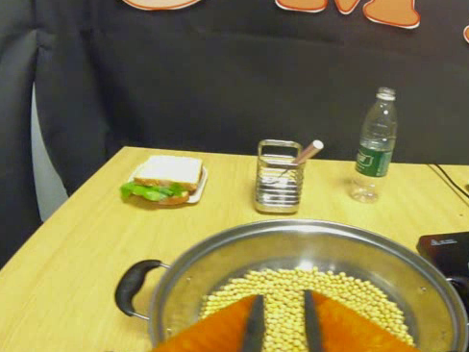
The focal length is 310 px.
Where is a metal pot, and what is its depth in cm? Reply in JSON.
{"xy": [318, 244], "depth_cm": 32.9}
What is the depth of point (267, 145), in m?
0.556
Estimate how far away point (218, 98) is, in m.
0.780
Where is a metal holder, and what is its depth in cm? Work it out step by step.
Location: (280, 175)
Opposite edges: (256, 175), (303, 178)
Size in the image = sqrt((303 - 256)^2 + (178 - 175)^2) = 47 px
Actual size ≈ 7.6 cm
Depth = focal length * actual size / size in the image = 310 * 7.6 / 47 = 50.1 cm
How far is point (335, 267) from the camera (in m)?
0.321
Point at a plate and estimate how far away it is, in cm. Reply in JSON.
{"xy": [194, 196], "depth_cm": 50.8}
